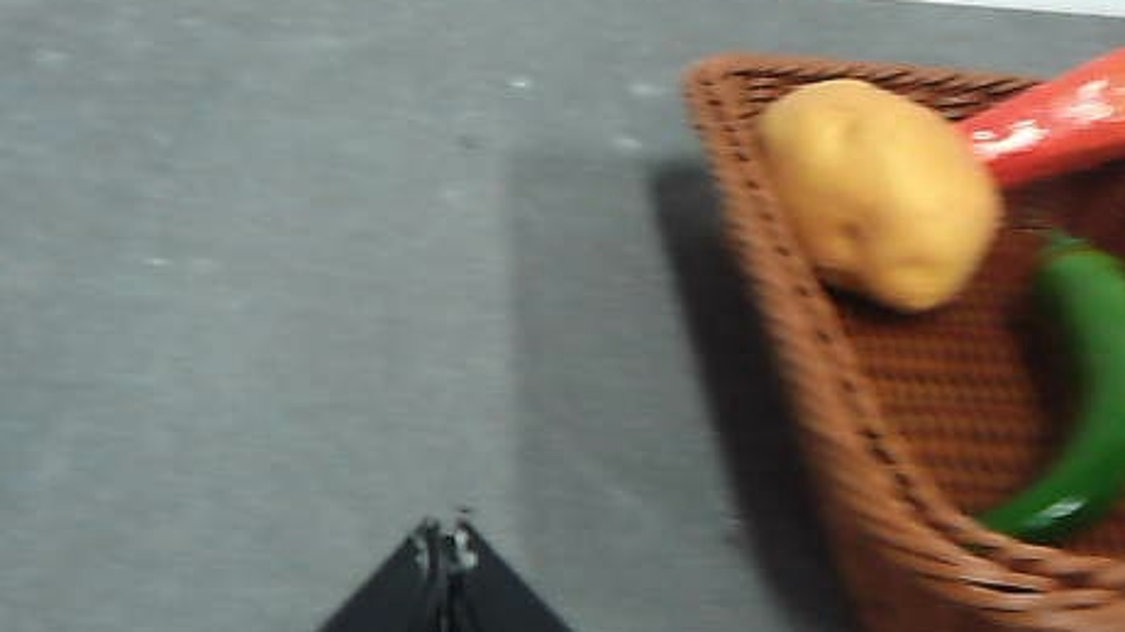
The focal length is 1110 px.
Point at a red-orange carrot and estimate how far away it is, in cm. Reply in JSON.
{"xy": [1084, 113], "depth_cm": 40.8}
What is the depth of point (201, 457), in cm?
31.5
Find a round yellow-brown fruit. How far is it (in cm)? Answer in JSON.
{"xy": [889, 189], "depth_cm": 35.7}
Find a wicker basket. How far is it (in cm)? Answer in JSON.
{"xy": [818, 457], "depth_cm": 25.2}
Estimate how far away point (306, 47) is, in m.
0.586
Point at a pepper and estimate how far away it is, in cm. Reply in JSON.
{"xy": [1104, 389], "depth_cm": 31.7}
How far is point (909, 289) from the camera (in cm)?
36.4
